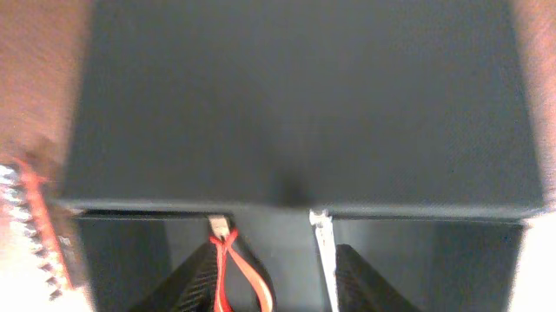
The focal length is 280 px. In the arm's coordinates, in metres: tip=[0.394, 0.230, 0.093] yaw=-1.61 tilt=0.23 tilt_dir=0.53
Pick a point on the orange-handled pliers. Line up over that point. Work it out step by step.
Orange-handled pliers: pixel (222, 239)
Where the gripper would land: (294, 170)
Offset right in the image ≈ -0.052 m
Offset up in the image ≈ -0.054 m
Image right, in the arm's axes = (cos(yaw), sin(yaw)) = (cos(-1.61), sin(-1.61)) = (-0.039, -0.999)
Image up, in the arm's axes = (-sin(yaw), cos(yaw)) = (0.999, -0.039)
Move = offset right × image right + offset up × image up = -0.052 × (-0.039, -0.999) + (-0.054) × (0.999, -0.039) = (-0.052, 0.054) m
New position = tip + move = (0.394, 0.230) + (-0.052, 0.054) = (0.342, 0.284) m
Length of the move = √((-0.052)² + 0.054²) = 0.075 m
Lined up to begin with (within 0.02 m)? 0.075 ≥ 0.02, so no
